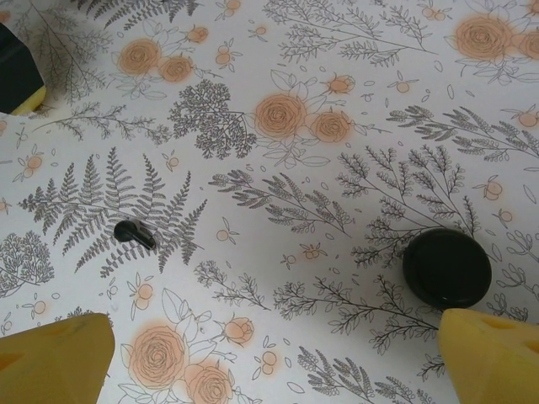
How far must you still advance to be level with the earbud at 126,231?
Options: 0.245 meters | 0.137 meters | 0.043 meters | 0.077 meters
0.137 meters
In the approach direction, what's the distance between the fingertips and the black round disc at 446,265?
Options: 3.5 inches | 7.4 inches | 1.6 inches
3.5 inches
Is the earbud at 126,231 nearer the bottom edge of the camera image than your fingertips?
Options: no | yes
no
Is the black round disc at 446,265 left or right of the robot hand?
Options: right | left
right
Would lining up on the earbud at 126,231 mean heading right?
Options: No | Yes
No
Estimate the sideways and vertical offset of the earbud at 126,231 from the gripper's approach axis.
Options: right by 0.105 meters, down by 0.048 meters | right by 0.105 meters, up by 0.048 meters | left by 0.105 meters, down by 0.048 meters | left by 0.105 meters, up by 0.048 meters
left by 0.105 meters, down by 0.048 meters
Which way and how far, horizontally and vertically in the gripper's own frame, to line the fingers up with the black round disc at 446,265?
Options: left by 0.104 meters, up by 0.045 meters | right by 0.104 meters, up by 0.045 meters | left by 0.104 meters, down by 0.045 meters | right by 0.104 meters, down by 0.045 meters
right by 0.104 meters, down by 0.045 meters
